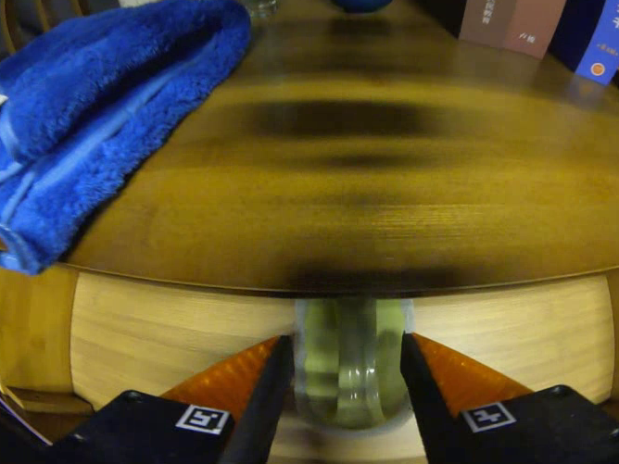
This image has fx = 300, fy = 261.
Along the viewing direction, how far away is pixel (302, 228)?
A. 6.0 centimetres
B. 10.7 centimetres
B
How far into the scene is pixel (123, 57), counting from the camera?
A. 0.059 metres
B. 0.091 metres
B
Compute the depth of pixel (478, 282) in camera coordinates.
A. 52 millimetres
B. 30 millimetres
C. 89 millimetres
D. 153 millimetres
C
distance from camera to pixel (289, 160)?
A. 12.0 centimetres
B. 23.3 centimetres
A
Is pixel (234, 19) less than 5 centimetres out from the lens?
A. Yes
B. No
B
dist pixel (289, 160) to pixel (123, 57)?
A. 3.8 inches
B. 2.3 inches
A
